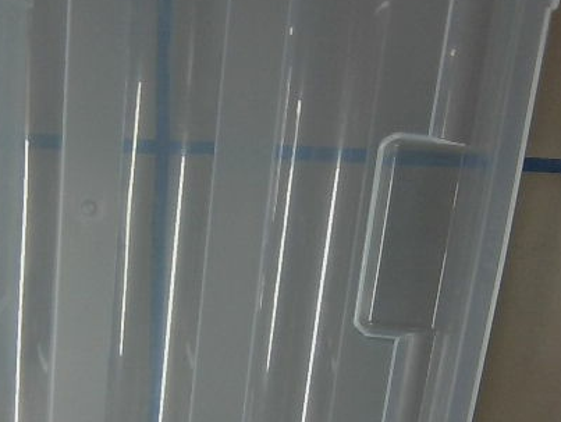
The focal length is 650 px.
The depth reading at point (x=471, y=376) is 28.6cm.
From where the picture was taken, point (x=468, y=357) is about 28.3cm away.
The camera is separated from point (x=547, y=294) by 48.3cm.
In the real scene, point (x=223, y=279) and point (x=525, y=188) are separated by 22.3cm, point to point.
